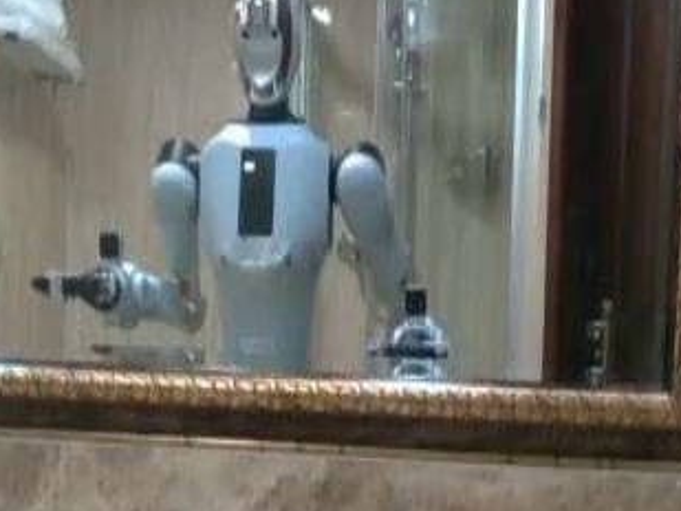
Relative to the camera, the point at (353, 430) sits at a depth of 0.65 m.
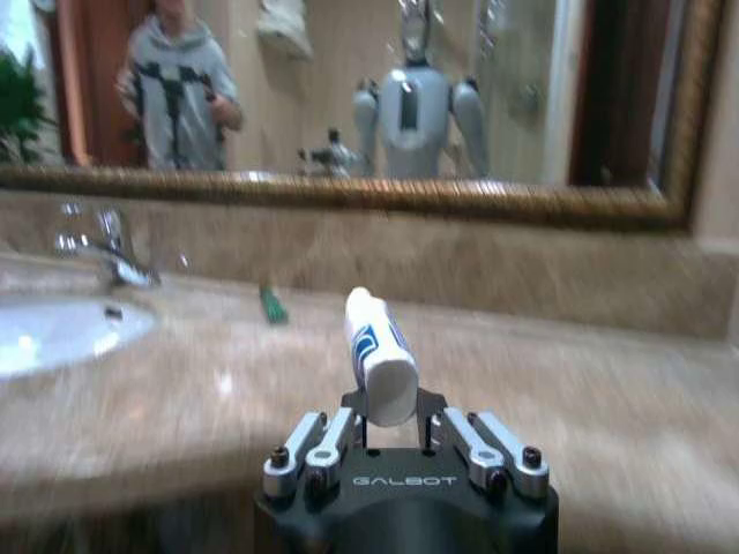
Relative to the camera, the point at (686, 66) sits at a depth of 0.58 m.
